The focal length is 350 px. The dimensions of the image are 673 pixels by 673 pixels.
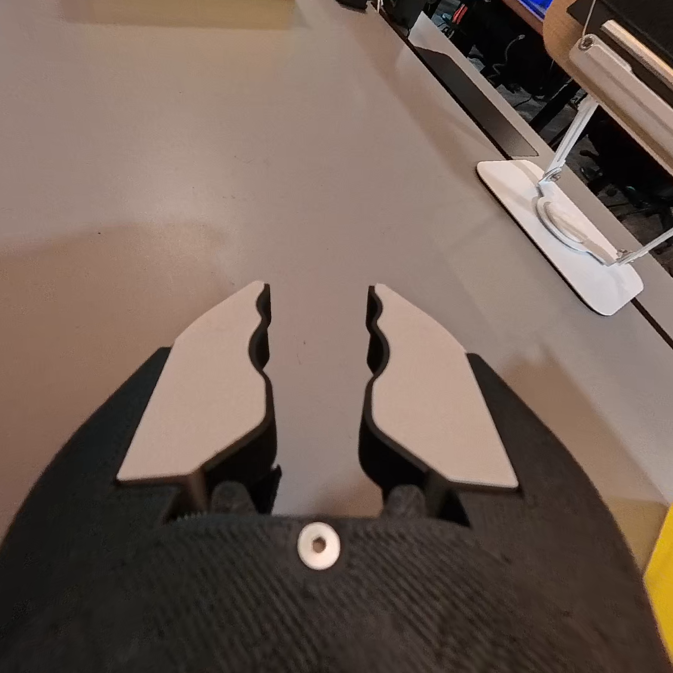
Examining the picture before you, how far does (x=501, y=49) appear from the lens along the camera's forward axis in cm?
153.0

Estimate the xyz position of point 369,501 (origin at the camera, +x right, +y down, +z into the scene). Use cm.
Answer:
(1.5, 8.2, 18.4)

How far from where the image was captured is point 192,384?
0.082m

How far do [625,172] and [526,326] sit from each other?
2.188 metres

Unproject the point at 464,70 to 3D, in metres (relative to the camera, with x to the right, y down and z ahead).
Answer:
(0.224, -0.471, 0.585)

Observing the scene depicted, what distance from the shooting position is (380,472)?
0.257 ft

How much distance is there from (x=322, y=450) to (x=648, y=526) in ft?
0.810

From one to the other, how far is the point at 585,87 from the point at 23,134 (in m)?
0.449

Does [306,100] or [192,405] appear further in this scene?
[306,100]

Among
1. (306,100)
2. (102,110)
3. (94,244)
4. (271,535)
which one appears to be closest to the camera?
(271,535)

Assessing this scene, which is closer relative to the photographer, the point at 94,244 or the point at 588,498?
the point at 588,498

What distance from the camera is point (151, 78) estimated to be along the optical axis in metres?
0.246

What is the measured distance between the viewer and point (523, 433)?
7.7 cm

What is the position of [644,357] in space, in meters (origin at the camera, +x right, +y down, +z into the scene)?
(0.314, 0.020, 0.376)

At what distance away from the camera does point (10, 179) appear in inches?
6.65

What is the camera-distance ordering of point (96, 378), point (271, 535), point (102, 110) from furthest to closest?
point (102, 110), point (96, 378), point (271, 535)

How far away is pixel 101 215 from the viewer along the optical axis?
18.3 centimetres

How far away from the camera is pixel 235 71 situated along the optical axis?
0.297m

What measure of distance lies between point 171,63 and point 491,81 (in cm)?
185.9

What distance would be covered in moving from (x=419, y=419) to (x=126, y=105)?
28.7 cm

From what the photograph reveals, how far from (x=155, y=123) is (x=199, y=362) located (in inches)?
9.15

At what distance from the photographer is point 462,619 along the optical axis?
0.048m
